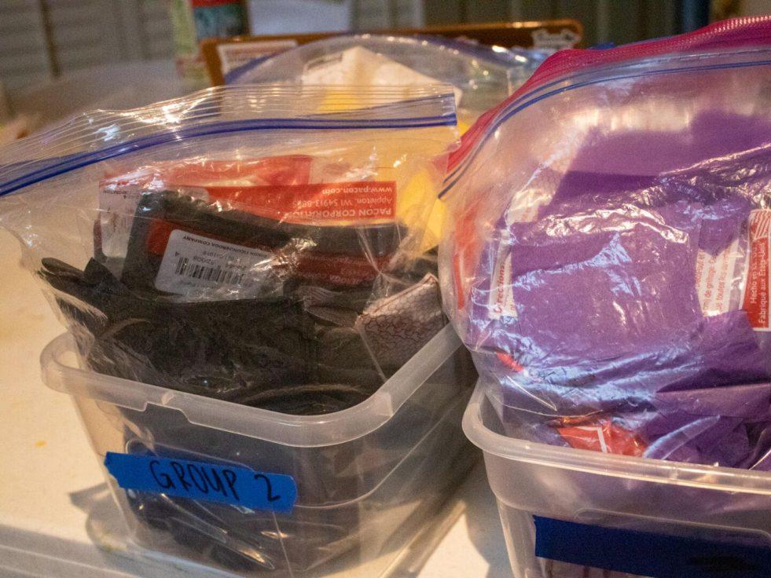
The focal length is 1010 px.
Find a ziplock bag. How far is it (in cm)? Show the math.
Location: (399, 67)
Edges: (226, 78), (529, 72)
Span in the image = √((529 − 226)² + (78 − 72)²) = 303 px
Real span ≈ 28.1 cm
Depth = focal length × real span ÷ span in the image = 1010 × 28.1 ÷ 303 = 93.7 cm
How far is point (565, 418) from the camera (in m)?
0.518
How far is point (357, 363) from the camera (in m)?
0.554
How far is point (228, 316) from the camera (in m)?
0.537
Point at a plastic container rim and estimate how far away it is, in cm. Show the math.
Location: (249, 415)
Edges: (42, 381), (458, 349)
Span in the image = √((458 − 42)² + (381 − 349)²) = 417 px
Real span ≈ 21.9 cm
Depth = focal length × real span ÷ span in the image = 1010 × 21.9 ÷ 417 = 53.0 cm
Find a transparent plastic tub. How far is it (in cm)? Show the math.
Location: (321, 454)
Edges: (94, 450), (464, 473)
Span in the image = √((464 − 94)² + (473 − 450)²) = 371 px
Real span ≈ 20.5 cm
Depth = focal length × real span ÷ span in the image = 1010 × 20.5 ÷ 371 = 55.8 cm
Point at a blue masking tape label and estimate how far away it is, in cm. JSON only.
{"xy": [681, 558], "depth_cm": 49.1}
